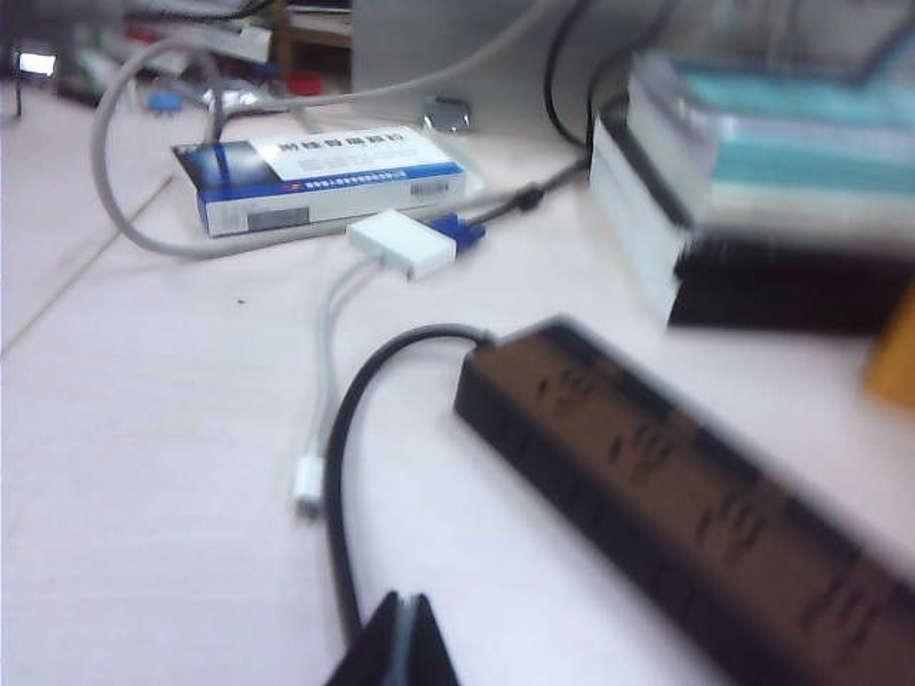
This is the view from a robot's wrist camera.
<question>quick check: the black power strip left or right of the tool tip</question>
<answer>right</answer>
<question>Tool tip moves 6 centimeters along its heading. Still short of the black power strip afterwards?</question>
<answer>yes</answer>
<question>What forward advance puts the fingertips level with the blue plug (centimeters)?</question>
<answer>34.9 centimeters</answer>
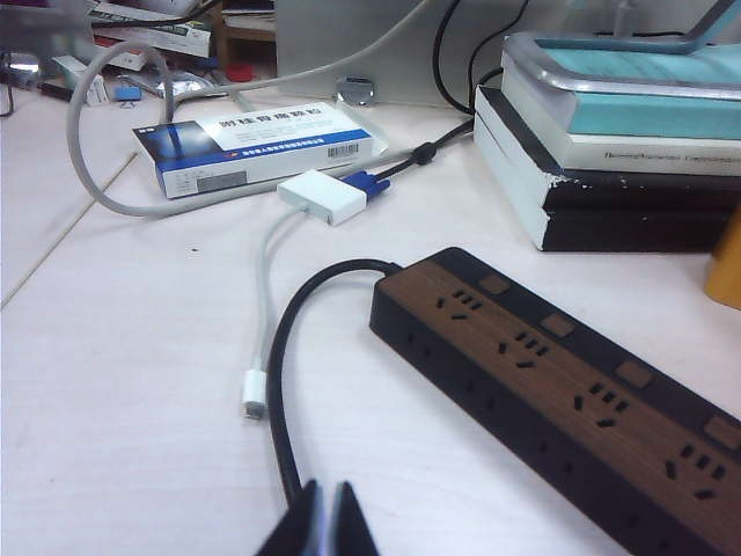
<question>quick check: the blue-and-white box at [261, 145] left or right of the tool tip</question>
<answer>left</answer>
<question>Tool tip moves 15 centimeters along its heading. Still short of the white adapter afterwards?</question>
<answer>yes</answer>
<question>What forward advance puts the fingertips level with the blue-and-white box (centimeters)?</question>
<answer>38.5 centimeters</answer>
